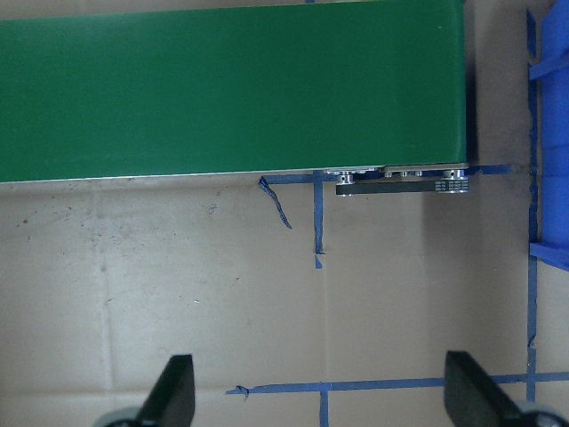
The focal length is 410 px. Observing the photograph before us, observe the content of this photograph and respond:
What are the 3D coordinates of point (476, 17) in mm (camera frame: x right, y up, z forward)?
(206, 212, 445)

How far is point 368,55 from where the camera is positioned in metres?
0.39

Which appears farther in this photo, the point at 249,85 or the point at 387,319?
the point at 387,319

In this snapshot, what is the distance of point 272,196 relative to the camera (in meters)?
0.46

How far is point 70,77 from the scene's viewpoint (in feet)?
1.28

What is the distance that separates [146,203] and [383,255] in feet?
0.90

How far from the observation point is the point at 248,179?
0.46 meters

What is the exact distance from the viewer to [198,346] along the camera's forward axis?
479mm

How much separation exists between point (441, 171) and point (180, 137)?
0.25m

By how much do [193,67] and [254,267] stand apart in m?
0.22

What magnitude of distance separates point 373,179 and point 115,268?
0.30 meters

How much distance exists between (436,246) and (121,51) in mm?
384

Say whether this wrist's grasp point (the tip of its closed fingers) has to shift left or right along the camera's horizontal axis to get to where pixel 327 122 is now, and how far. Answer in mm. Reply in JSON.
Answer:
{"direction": "right", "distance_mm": 27}

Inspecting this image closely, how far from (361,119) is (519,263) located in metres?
0.25

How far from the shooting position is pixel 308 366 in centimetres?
47.9

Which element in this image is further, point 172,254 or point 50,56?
point 172,254

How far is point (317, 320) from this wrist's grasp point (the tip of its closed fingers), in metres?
0.32

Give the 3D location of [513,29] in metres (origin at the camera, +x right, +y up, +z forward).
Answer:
(0.246, 0.199, 0.446)

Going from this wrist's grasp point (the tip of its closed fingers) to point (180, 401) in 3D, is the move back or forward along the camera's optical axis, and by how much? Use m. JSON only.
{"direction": "back", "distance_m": 0.032}

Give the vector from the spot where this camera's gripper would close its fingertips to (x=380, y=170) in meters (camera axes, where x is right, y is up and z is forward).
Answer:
(0.077, 0.099, 0.232)

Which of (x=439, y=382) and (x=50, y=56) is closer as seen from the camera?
(x=50, y=56)

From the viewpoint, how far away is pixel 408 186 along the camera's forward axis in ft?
1.30

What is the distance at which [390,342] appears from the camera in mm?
476

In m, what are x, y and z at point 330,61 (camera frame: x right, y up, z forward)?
(0.041, 0.141, 0.385)

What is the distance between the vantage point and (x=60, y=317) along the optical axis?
1.566ft
